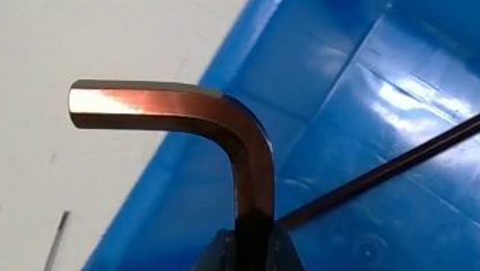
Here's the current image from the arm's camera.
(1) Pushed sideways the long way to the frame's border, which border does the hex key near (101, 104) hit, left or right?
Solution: right
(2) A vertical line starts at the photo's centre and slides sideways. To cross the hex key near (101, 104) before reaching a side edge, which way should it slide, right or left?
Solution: left
